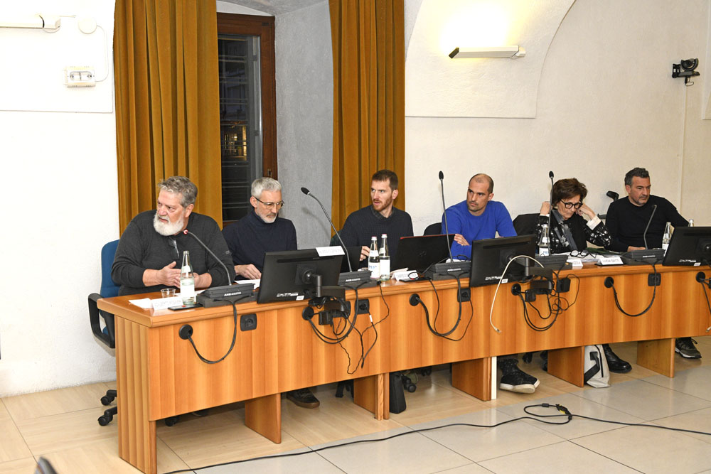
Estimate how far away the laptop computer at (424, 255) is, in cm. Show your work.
Edge pixels: (391, 259), (449, 255)
Actual size ~ 30.5 cm
Size in pixels = sqrt((449 - 391)**2 + (259 - 255)**2) = 58 px
Focal length ~ 730 px
Distance = focal length * actual size / size in pixels = 730 * 30.5 / 58 = 383.9 cm
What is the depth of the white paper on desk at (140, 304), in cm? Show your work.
Edge pixels: (130, 303), (151, 301)
Actual size ~ 9.3 cm
Size in pixels = sqrt((151 - 130)**2 + (303 - 301)**2) = 21 px
Distance = focal length * actual size / size in pixels = 730 * 9.3 / 21 = 323.3 cm
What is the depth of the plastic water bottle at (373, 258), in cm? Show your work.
Edge pixels: (373, 236), (373, 279)
Actual size ~ 22.5 cm
Size in pixels = 279 - 236 = 43 px
Distance = focal length * actual size / size in pixels = 730 * 22.5 / 43 = 382.0 cm
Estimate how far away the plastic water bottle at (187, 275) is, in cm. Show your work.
Edge pixels: (184, 250), (189, 306)
Actual size ~ 24.4 cm
Size in pixels = sqrt((189 - 184)**2 + (306 - 250)**2) = 56 px
Distance = focal length * actual size / size in pixels = 730 * 24.4 / 56 = 318.1 cm
